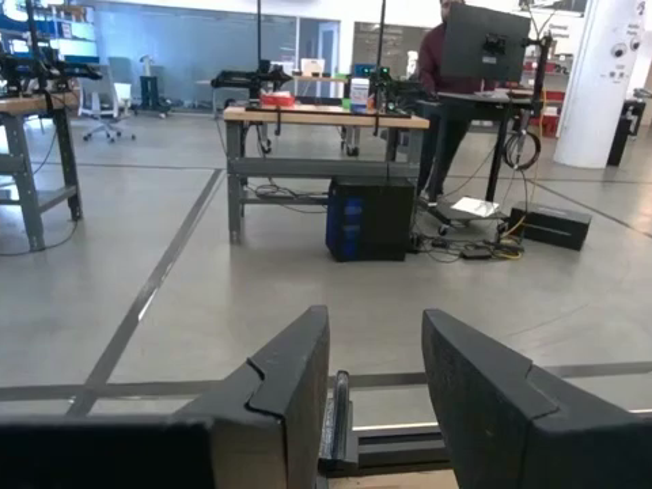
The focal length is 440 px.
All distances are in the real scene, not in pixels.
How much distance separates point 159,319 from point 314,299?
756 millimetres

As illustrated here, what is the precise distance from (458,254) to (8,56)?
3.105 meters

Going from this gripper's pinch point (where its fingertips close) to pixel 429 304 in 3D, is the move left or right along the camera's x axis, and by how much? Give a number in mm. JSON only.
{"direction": "right", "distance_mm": 532}

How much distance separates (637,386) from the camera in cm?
169.9

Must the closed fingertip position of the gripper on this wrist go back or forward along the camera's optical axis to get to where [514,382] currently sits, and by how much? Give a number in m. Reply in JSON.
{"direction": "back", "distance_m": 0.042}

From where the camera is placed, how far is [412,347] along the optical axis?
191.9 cm

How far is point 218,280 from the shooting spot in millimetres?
2446

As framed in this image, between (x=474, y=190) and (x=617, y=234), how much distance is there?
121.0cm

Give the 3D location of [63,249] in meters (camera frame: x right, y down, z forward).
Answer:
(-1.600, 0.030, 2.698)

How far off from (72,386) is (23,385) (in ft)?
0.555

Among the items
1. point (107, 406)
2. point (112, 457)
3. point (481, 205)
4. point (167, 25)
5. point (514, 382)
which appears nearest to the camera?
point (112, 457)

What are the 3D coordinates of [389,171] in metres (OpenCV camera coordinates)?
(0.399, -0.457, 2.770)

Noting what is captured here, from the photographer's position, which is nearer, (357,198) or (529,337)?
(529,337)

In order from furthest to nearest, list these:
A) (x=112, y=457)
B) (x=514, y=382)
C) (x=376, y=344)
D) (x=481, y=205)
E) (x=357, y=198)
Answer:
(x=481, y=205), (x=357, y=198), (x=376, y=344), (x=514, y=382), (x=112, y=457)

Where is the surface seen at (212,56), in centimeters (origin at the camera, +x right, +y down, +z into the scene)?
(-141.2, -234.5, 552.0)

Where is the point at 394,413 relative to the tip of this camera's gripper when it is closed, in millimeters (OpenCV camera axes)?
(229, 574, 1421)

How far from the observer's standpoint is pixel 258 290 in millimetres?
2365

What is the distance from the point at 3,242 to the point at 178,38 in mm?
3733

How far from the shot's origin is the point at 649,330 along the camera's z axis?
2.091m

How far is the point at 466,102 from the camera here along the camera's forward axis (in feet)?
10.060

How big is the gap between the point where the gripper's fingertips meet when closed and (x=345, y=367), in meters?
1.736

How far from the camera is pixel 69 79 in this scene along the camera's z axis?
2888mm

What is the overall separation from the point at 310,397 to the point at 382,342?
76.04 inches

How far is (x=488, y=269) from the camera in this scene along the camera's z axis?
8.947 feet

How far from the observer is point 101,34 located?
5487 mm

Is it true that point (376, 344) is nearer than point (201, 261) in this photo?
Yes

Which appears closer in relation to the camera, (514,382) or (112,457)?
(112,457)
